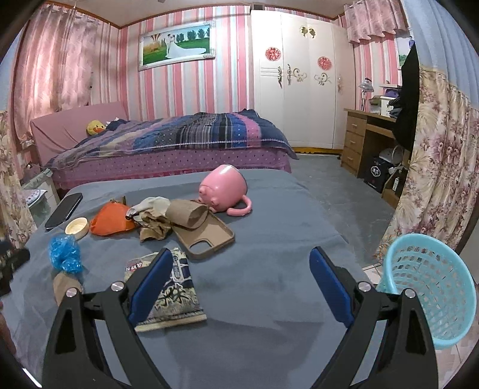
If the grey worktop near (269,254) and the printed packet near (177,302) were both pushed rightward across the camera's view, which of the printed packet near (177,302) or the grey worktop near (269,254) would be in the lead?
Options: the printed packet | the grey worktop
the grey worktop

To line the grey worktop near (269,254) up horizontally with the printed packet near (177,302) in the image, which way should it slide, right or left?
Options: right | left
left

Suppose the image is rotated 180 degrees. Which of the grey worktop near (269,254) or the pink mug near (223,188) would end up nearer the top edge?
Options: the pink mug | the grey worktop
the grey worktop

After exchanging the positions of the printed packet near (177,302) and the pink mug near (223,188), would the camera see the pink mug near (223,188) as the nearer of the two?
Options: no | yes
yes

